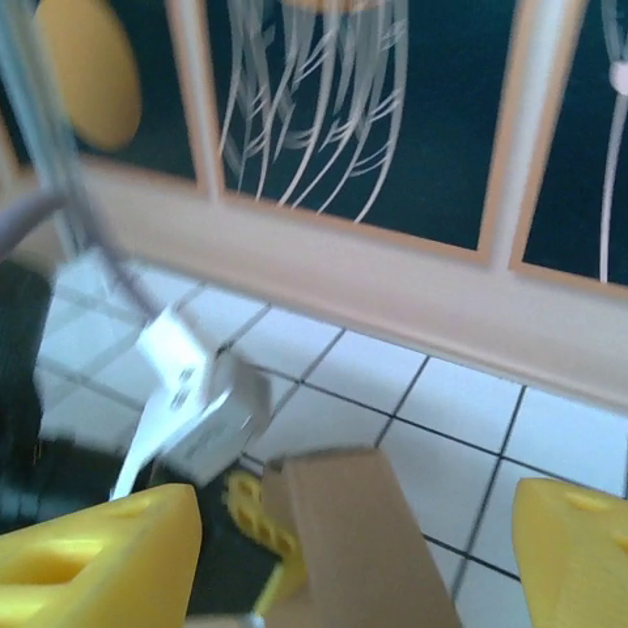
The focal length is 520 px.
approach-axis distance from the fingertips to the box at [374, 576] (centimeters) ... 5.2
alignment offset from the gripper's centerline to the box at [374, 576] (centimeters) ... right 0.8, down 8.7
